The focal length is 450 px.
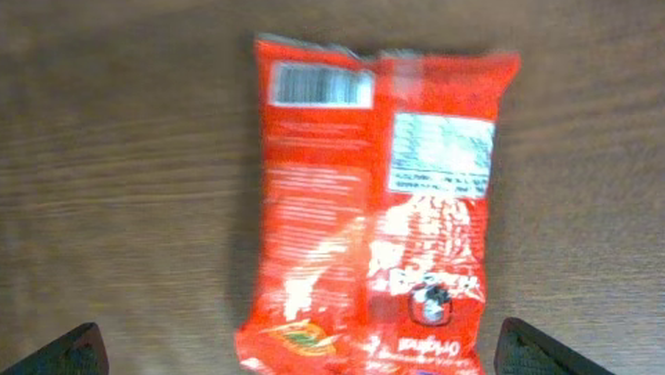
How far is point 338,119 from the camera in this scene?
0.184 metres

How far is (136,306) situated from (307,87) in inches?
6.31

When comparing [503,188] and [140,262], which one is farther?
[140,262]

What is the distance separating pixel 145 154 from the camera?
0.243 metres

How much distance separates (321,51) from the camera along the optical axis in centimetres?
20.8

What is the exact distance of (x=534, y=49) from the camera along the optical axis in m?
0.197

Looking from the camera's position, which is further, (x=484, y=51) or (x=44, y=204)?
(x=44, y=204)

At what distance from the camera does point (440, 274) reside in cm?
17.6

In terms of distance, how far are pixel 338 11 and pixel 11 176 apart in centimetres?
22.2

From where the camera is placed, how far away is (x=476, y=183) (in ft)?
0.574

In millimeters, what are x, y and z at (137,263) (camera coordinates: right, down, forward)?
(-110, 43, 247)

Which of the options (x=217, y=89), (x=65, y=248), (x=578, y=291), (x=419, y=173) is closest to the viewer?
(x=419, y=173)

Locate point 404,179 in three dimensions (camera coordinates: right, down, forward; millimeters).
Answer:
(28, -3, 177)

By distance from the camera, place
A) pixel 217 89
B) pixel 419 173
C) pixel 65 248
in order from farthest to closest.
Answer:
pixel 65 248 → pixel 217 89 → pixel 419 173

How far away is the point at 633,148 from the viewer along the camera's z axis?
19.1cm

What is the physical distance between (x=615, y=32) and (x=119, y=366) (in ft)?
0.981

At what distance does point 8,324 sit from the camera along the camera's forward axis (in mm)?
270

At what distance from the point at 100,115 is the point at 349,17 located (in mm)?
151

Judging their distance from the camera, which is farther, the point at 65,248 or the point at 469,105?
the point at 65,248

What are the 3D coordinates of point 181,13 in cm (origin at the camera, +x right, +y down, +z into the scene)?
(-8.1, -9.3, 23.5)

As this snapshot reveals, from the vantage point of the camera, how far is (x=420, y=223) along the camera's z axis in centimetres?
17.6

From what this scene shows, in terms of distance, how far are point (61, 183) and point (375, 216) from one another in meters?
0.195

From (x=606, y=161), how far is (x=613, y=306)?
6.1cm
